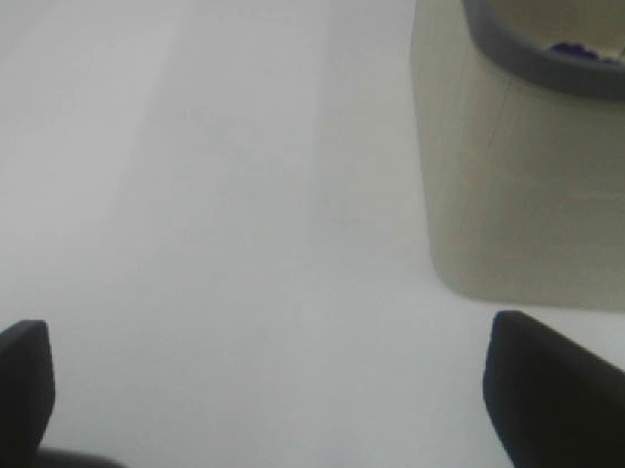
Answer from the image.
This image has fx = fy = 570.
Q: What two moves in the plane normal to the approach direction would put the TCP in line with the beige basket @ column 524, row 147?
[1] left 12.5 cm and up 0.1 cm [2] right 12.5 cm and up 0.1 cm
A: [2] right 12.5 cm and up 0.1 cm
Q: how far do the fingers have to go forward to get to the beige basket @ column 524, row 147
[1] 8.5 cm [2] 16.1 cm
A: [2] 16.1 cm
